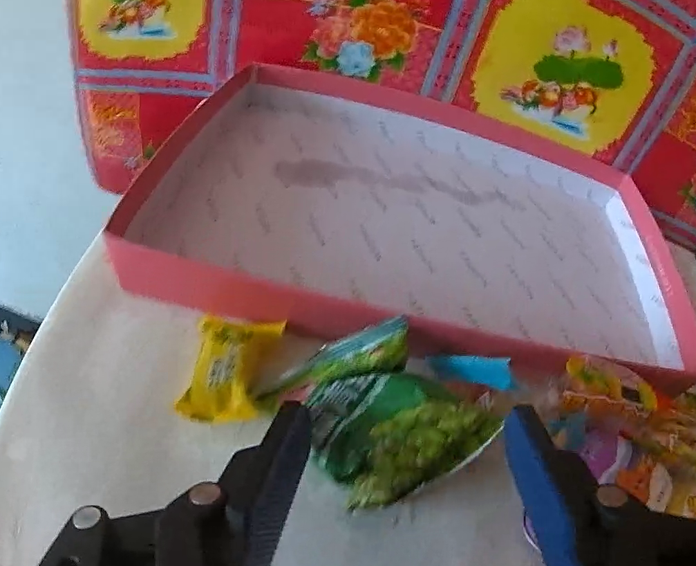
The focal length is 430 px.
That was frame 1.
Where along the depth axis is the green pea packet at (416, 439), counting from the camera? approx. 11.0 cm
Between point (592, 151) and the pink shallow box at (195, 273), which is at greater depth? point (592, 151)
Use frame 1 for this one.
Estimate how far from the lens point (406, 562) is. approx. 11.6 cm
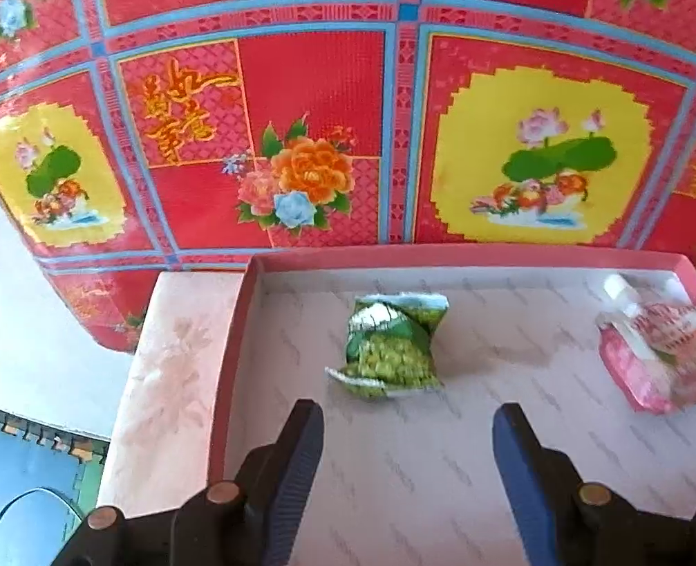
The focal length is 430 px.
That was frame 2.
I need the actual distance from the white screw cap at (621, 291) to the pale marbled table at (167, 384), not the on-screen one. approx. 27.5 cm
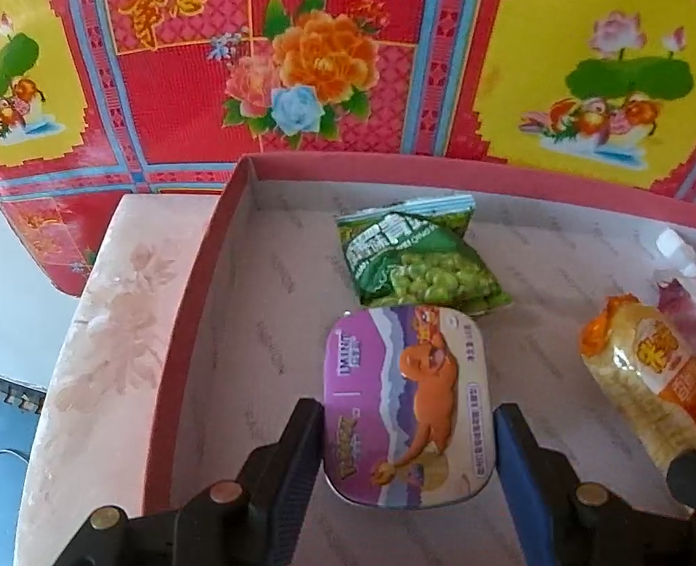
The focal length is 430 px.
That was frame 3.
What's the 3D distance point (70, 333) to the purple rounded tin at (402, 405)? approx. 15.0 cm
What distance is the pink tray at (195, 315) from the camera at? approx. 13.8 cm
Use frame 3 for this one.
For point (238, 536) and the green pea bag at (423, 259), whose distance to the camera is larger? the green pea bag at (423, 259)
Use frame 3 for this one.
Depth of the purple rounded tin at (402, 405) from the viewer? approx. 11.0 cm
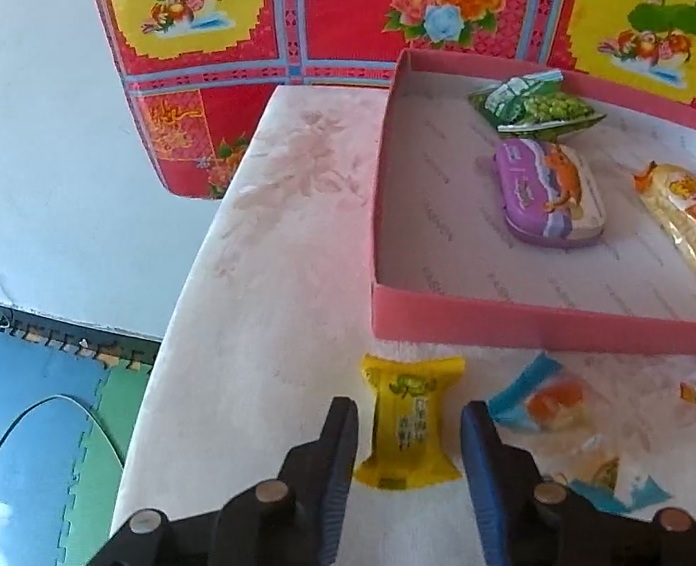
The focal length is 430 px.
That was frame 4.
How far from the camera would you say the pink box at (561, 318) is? approx. 12.0 cm
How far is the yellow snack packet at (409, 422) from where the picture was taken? approx. 11.6 cm
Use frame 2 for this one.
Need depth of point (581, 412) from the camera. approx. 18.9 cm
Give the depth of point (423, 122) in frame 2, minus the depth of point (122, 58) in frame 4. -6.9 cm
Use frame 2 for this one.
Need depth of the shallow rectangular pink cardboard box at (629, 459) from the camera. approx. 16.8 cm
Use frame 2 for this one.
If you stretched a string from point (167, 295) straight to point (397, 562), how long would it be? approx. 20.7 cm
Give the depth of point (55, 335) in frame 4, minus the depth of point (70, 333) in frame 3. 65.5 cm
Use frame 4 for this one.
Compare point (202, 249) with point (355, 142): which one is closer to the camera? point (202, 249)
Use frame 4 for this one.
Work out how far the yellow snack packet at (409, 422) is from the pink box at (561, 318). approx. 5.8 cm
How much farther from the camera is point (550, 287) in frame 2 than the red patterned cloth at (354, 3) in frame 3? 11.3 cm
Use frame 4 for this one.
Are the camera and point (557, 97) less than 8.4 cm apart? no
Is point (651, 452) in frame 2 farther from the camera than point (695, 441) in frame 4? yes
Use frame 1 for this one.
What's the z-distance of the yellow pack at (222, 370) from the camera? approx. 13.3 cm
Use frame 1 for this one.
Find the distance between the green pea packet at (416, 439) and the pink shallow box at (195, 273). approx. 9.2 cm
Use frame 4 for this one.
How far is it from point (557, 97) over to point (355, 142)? approx. 11.0 cm
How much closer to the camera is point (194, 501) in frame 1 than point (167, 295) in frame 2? 18.8 cm
